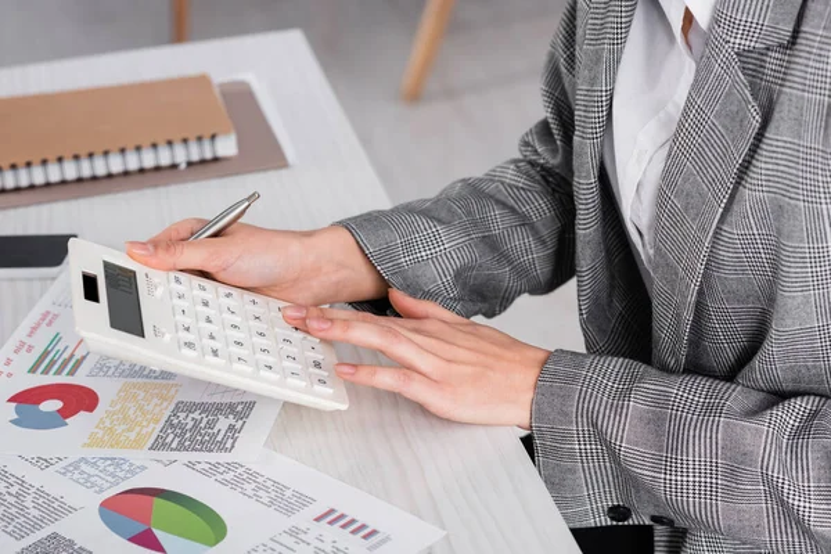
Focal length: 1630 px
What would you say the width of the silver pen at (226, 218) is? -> The silver pen at (226, 218) has a width of 0.009 m.
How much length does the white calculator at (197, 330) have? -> The maximum extent of the white calculator at (197, 330) is roughly 0.166 m.
